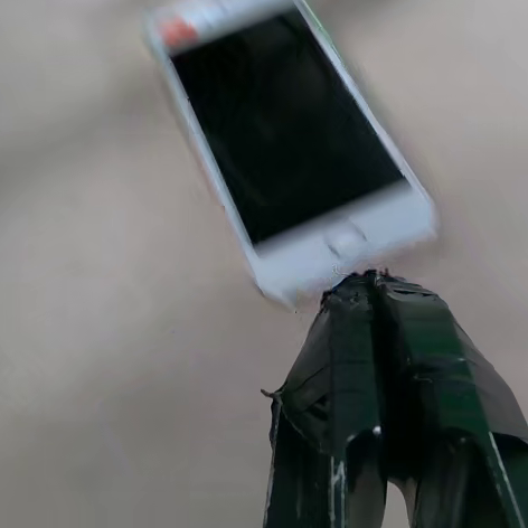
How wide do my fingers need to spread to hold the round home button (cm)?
Approximately 1.0 cm
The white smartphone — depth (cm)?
Approximately 13.4 cm
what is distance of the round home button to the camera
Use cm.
Approximately 13.0 cm
